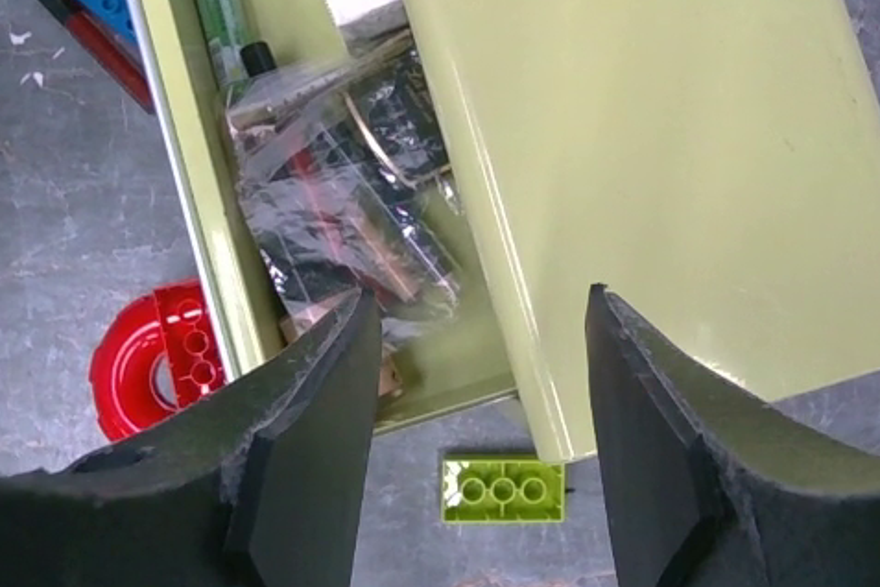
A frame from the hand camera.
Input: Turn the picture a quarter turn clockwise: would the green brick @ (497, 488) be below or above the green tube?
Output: Below.
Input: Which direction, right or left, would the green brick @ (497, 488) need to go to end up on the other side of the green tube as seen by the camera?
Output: Left.
